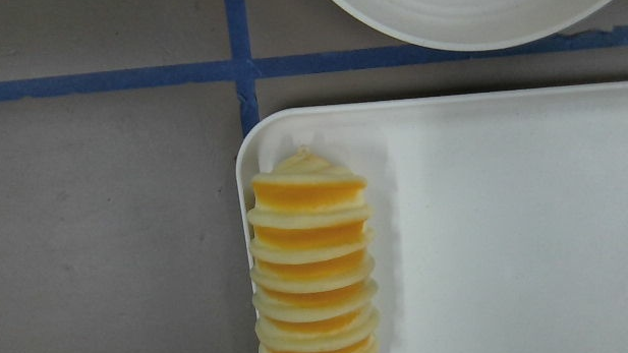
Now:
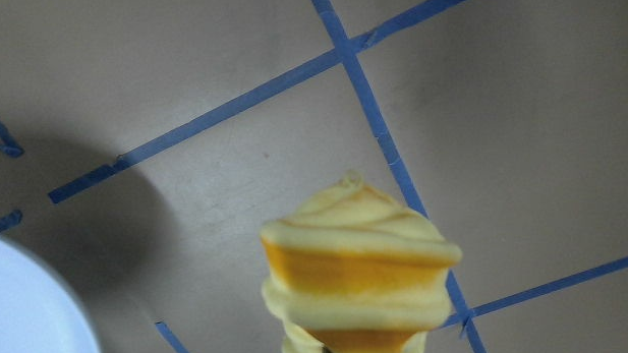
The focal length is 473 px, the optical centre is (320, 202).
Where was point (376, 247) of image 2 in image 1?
moved
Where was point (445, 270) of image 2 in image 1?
moved
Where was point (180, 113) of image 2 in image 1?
out of view
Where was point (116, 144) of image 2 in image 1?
out of view
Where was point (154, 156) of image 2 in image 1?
out of view
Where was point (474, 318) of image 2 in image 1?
out of view
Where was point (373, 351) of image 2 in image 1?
moved
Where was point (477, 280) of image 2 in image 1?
out of view
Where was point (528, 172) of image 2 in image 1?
[24, 311]
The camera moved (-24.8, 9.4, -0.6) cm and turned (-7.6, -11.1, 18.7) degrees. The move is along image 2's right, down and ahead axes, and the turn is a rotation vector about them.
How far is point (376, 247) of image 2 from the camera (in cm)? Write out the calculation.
Same point in image 1: it moved, so can't triangulate
Depth by eye ≈ 12.2 cm
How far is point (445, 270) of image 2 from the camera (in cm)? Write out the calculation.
Same point in image 1: it moved, so can't triangulate
Depth by eye ≈ 13.2 cm
